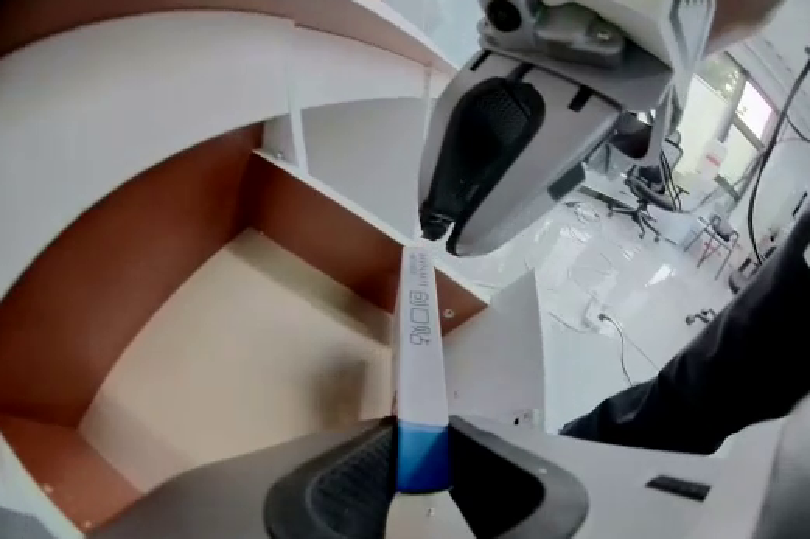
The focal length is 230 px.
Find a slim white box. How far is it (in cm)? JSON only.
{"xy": [417, 330], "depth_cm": 12.1}
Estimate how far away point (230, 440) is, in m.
0.137
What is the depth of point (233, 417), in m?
0.145
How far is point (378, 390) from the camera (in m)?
0.214
